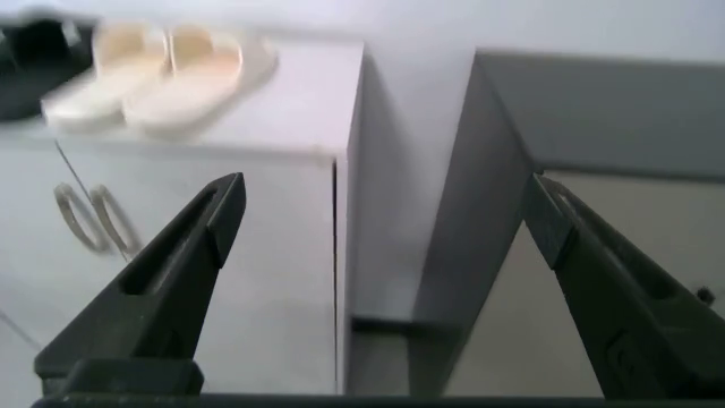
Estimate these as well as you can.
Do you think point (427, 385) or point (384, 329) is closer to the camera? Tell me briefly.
Pretty sure it's point (427, 385).
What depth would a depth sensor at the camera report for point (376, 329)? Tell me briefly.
Roughly 37.2 in.
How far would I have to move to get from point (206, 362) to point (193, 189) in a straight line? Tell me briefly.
Around 14.4 in, point to point.
